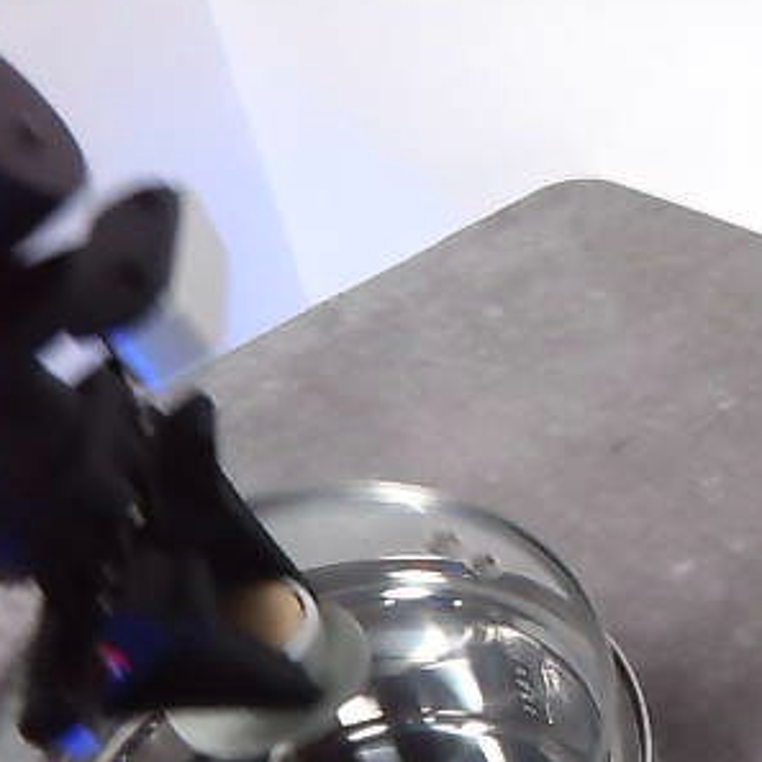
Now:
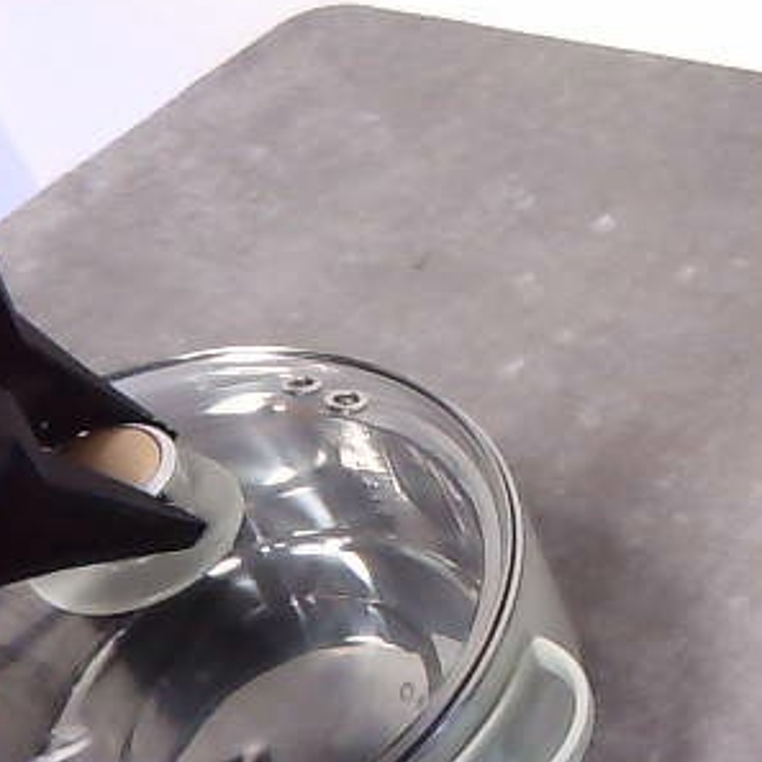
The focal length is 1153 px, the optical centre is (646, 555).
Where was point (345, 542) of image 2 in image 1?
[486, 728]
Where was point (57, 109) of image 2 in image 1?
[331, 219]
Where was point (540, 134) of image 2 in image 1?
[754, 337]
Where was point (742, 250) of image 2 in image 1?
out of view
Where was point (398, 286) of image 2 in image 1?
[592, 465]
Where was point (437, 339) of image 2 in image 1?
[617, 526]
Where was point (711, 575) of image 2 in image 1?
out of view
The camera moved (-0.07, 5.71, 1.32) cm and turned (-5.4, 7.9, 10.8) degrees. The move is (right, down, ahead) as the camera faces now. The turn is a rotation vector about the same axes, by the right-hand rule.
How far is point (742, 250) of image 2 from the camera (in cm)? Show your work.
Match in image 1: out of view, so can't triangulate
Estimated depth: about 71.3 cm
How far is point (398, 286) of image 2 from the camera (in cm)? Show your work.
Match in image 1: (592, 465)
Lens distortion: small
With the camera's turn undone = (592, 465) rotated by (5.4, -7.9, -10.8) degrees = (403, 380)
Disparity in y = 380 - 286 = 94 px
Pixels from centre = 380 - 555 = -175 px
Depth = (focal length * move down - pixels from centre * move ahead) / disparity = (1153 * 5.71 - (-175) * 1.32) / 94 = (6583.63 - (-231)) / 94 = 6814.63 / 94 = 72.5 cm
